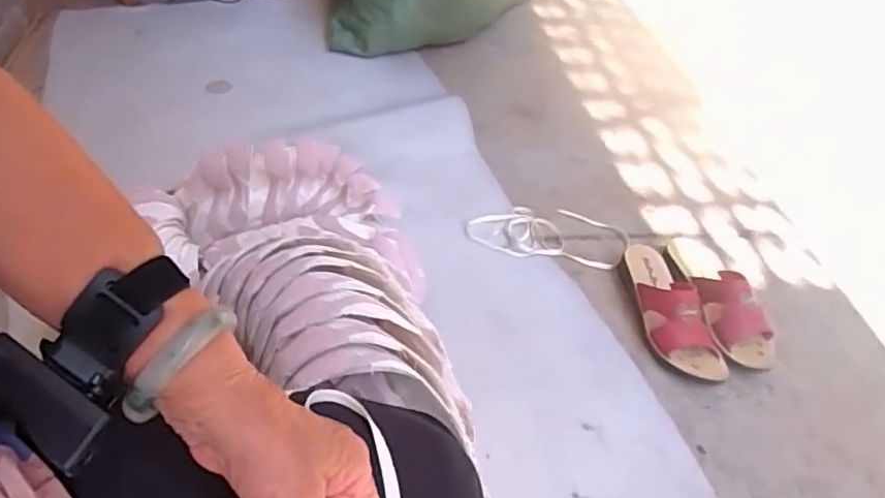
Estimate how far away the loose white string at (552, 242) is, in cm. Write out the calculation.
Opposite edges: (466, 222), (626, 247)
Physical size ≈ 26.8 cm
Apparent size = √((626 − 466)² + (247 − 222)²) = 162 px
Focal length ≈ 630 px
Distance = focal length × physical size ÷ apparent size = 630 × 26.8 ÷ 162 = 104.2 cm
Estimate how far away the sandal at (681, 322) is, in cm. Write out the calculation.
Opposite edges: (640, 243), (697, 380)
Physical size ≈ 21.4 cm
Apparent size = √((697 − 640)² + (380 − 243)²) = 148 px
Distance = focal length × physical size ÷ apparent size = 630 × 21.4 ÷ 148 = 91.1 cm
